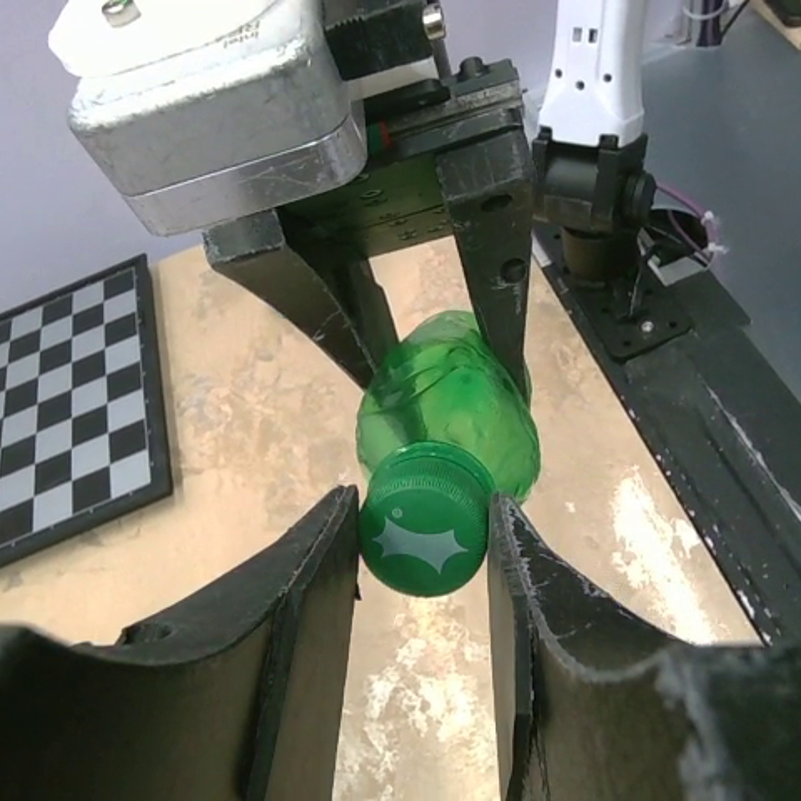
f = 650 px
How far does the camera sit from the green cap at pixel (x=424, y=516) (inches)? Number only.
5.4
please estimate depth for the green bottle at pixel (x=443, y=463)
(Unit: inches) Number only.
5.7
